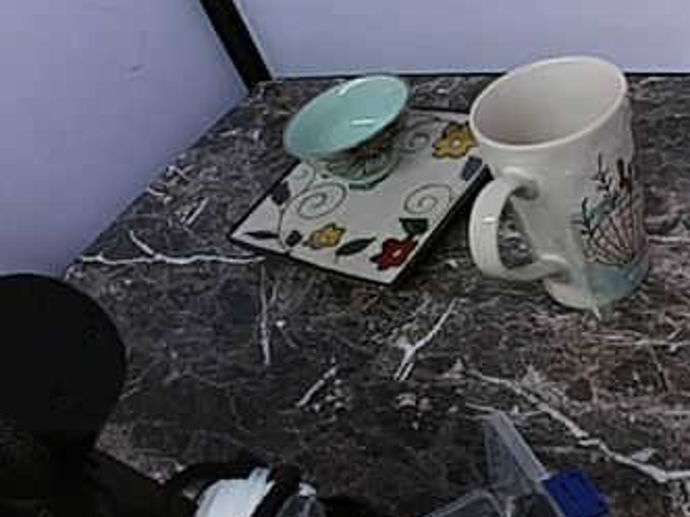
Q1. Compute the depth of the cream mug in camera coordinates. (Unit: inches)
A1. 15.6

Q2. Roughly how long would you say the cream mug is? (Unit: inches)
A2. 6.0

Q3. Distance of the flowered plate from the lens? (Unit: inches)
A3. 23.8

